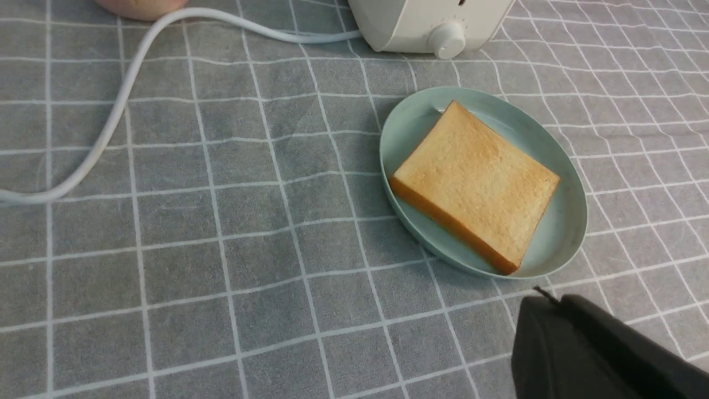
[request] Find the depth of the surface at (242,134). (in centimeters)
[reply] 36.1 centimeters
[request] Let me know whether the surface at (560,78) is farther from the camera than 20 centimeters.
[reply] Yep
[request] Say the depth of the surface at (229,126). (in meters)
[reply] 0.361 meters
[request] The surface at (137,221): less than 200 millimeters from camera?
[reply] Nope
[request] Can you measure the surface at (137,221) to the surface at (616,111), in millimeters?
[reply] 487 millimeters
